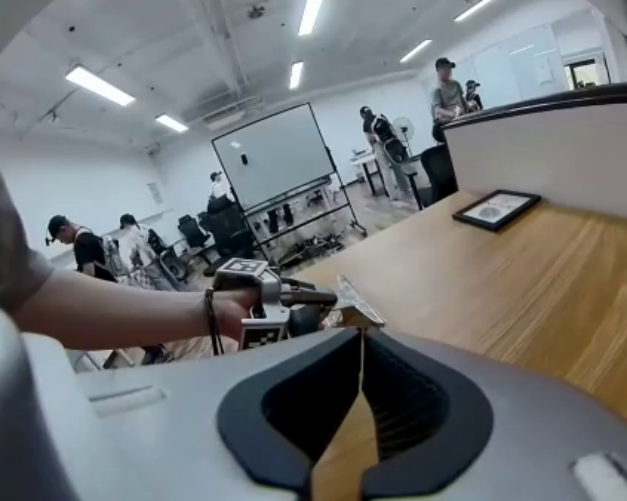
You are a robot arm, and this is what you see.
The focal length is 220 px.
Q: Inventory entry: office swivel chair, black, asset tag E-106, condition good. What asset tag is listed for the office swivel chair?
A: E-106
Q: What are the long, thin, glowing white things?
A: Ceiling lights
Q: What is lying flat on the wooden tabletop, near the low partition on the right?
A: A black picture frame
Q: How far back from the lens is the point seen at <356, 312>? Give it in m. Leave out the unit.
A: 0.38
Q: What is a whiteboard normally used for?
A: It is used for writing or drawing things that can be wiped off later.
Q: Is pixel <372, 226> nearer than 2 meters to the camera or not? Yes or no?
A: No.
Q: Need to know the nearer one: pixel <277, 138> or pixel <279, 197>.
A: pixel <277, 138>
